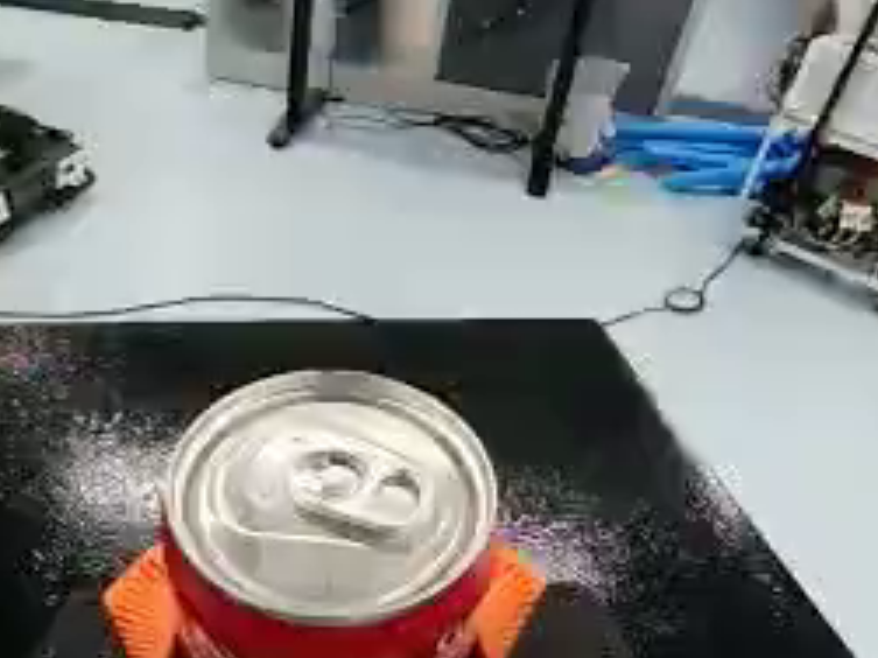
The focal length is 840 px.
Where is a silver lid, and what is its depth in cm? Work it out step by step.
Position in the image: (330, 502)
Edge pixels: (169, 497), (494, 497)
Apparent span = 494 − 169 = 325 px
Actual span ≈ 5.4 cm
Depth = focal length × actual span / apparent span = 840 × 5.4 / 325 = 14.0 cm
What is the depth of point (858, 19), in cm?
226.3
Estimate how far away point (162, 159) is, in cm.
273.8
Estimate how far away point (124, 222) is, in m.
2.37
